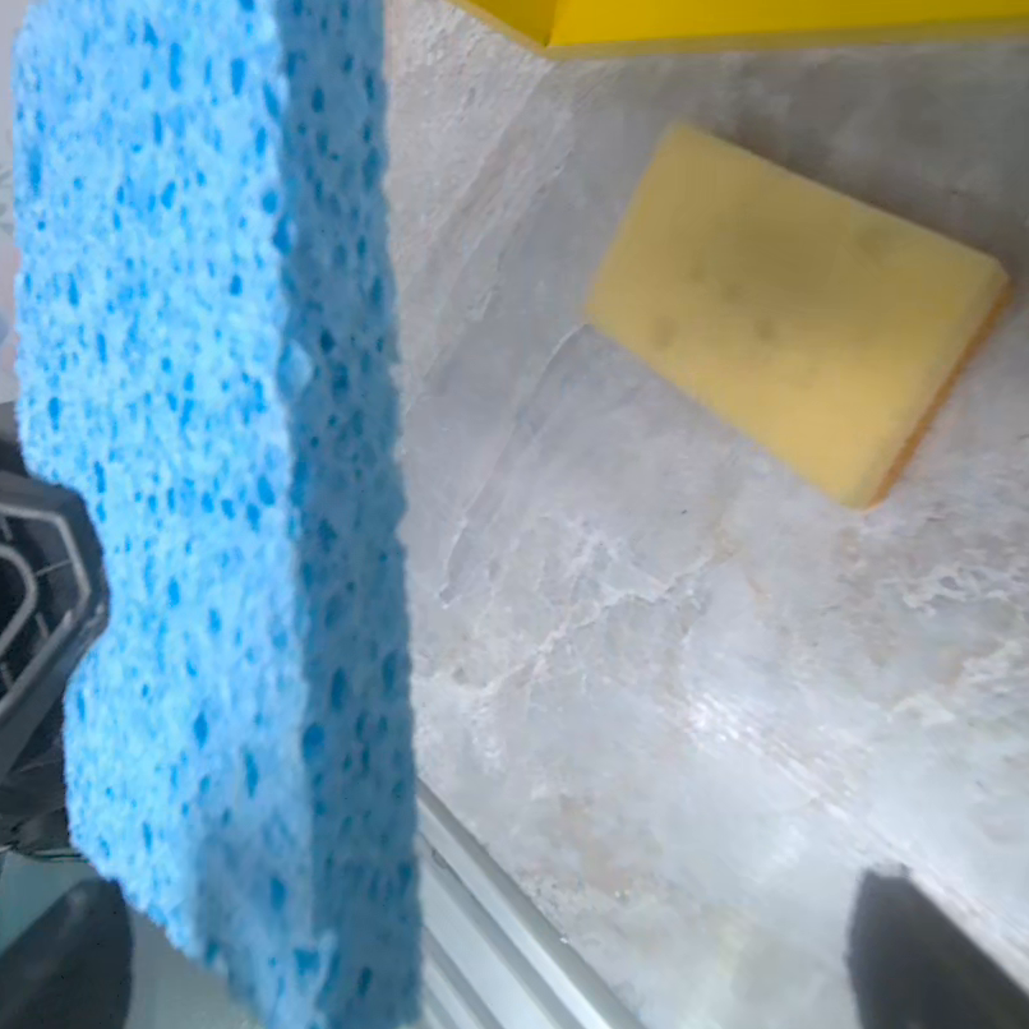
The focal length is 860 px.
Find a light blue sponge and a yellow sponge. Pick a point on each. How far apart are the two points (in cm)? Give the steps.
Light blue sponge: pixel (210, 413), depth ≈ 8.9 cm
Yellow sponge: pixel (804, 312), depth ≈ 24.8 cm
Offset across the image ≈ 12.4 cm
Depth offset = 24.8 − 8.9 = 15.9 cm
Straight-line distance = √(offset across the image² + depth offset²) = √(12.4² + 15.9²) = 20.2 cm
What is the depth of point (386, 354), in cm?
8.6
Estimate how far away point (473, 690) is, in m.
0.359
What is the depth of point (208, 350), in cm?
8.8
